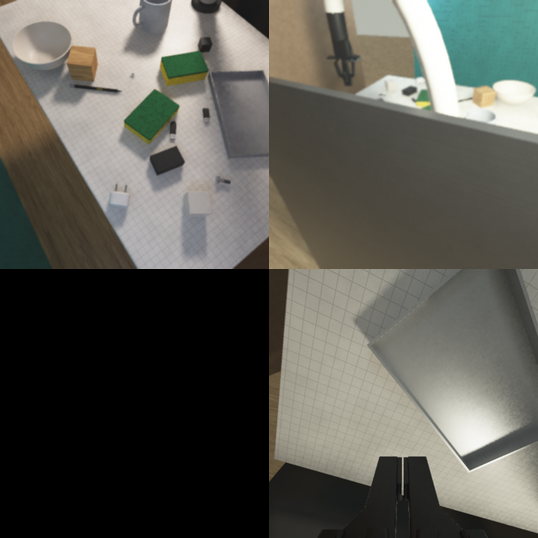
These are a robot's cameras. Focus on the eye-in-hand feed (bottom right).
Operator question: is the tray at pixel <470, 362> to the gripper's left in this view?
no

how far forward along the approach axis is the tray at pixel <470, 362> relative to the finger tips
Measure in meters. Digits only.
0.119

